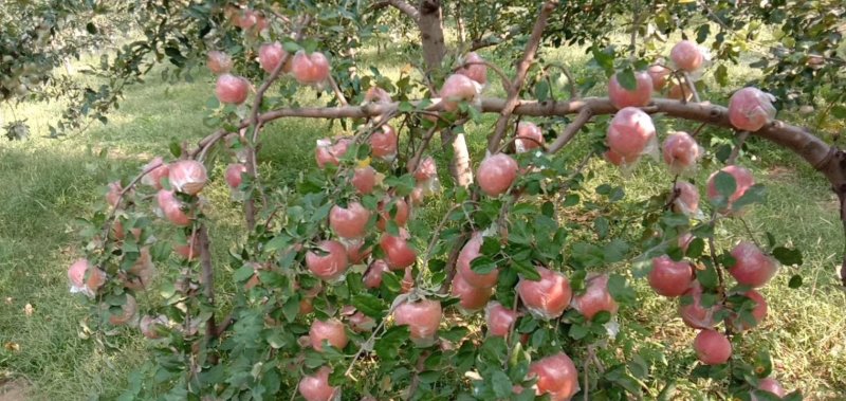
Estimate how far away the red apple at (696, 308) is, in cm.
86.3
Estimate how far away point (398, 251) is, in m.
0.924
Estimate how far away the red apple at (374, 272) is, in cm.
102.4
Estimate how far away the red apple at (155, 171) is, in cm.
106.7
